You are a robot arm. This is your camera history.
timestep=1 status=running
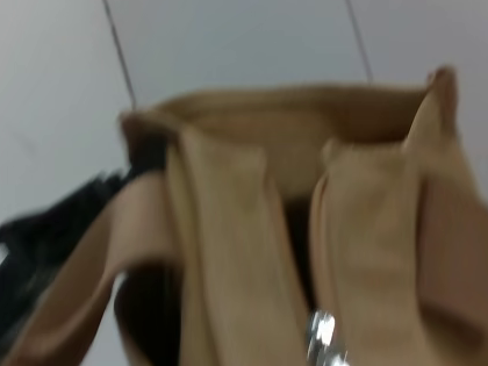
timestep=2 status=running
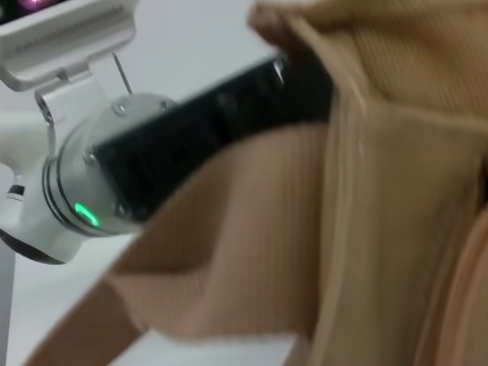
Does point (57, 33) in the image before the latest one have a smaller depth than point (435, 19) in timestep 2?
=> No
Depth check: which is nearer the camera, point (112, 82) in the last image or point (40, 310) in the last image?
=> Point (40, 310) in the last image
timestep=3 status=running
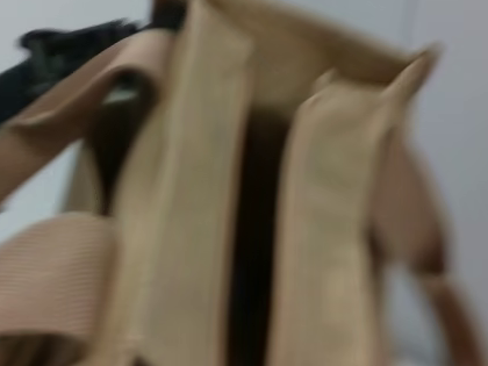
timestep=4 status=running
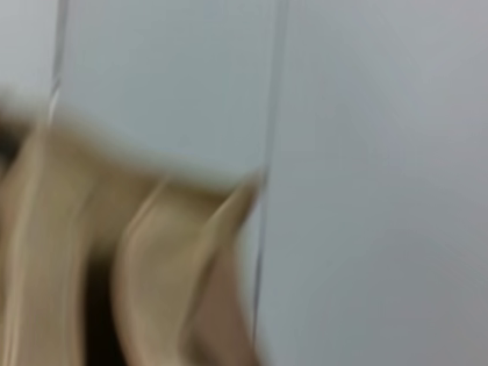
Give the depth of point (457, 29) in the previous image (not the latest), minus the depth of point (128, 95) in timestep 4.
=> -21.4 centimeters
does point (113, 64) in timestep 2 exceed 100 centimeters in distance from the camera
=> No
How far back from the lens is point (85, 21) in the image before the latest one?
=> About 98.2 centimeters
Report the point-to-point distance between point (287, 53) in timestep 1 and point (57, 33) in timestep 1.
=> About 38.6 centimeters
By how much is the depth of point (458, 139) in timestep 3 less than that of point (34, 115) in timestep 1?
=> 27.0 centimeters
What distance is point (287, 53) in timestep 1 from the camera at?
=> About 81.4 centimeters
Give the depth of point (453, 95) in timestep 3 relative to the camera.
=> About 70.6 centimeters
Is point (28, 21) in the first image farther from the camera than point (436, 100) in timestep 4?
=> Yes
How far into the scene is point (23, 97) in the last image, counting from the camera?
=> About 100.1 centimeters
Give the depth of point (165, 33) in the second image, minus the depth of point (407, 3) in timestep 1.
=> 14.0 centimeters
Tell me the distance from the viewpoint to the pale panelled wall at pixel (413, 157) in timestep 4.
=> About 63.7 centimeters
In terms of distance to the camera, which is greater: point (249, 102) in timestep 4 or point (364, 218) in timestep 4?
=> Point (249, 102) in timestep 4
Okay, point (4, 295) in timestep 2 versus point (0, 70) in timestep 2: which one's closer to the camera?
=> Point (0, 70) in timestep 2
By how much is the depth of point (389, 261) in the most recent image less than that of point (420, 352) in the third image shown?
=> 14.6 centimeters
